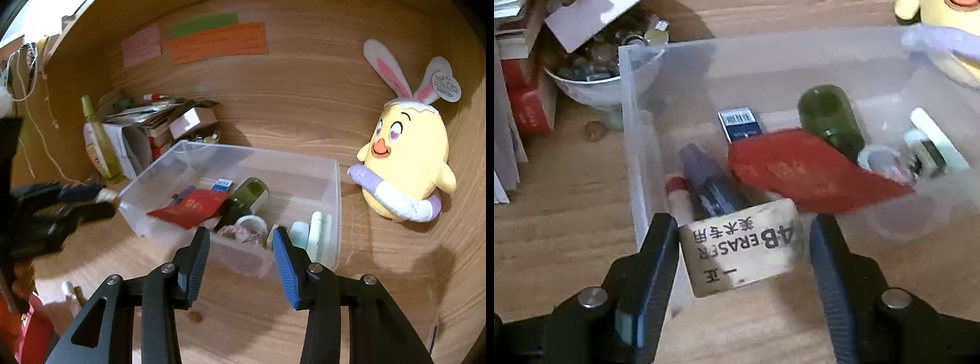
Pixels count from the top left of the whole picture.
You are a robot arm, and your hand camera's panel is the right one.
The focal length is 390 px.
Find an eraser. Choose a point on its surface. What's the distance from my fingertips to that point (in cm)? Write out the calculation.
Where the fingertips would meet: at (745, 228), depth ≈ 13.1 cm
Eraser: at (743, 247), depth ≈ 11.9 cm
Forward = object depth - fingertip depth = 11.9 - 13.1 = -1.2 cm
Right of the fingertips ≈ 0.0 cm
Down from the fingertips ≈ 0.3 cm
Total distance = √(forward² + right² + down²) = √((-1.2)² + 0.0² + 0.3²) = 1.2 cm
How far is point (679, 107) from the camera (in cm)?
30.0
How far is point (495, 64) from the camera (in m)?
0.221
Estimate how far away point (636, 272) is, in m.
0.087
